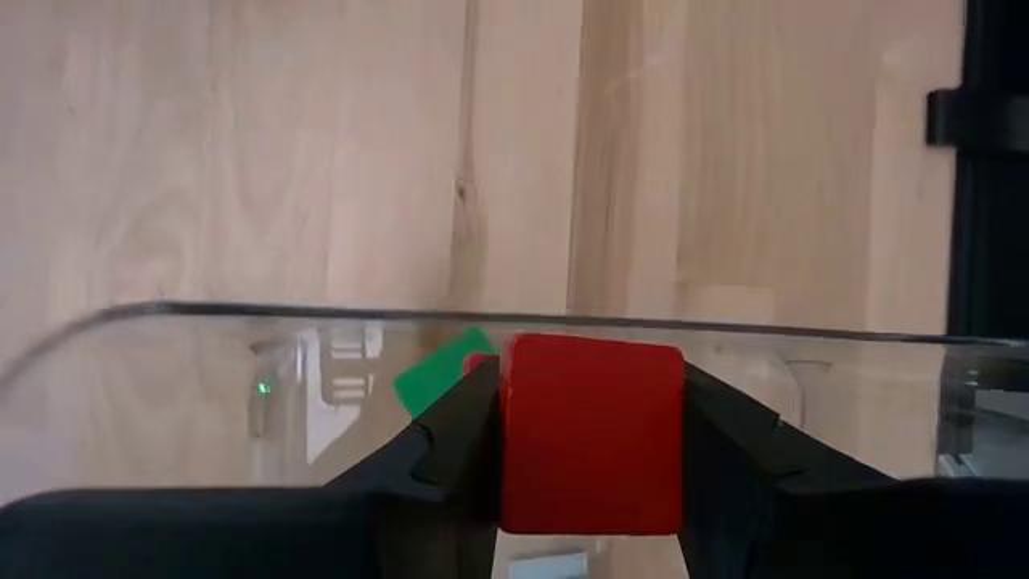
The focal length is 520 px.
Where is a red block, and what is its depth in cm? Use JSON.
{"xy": [595, 388], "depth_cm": 8.2}
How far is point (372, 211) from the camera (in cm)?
19.9
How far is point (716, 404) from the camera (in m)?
0.078
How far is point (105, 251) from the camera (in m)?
0.183
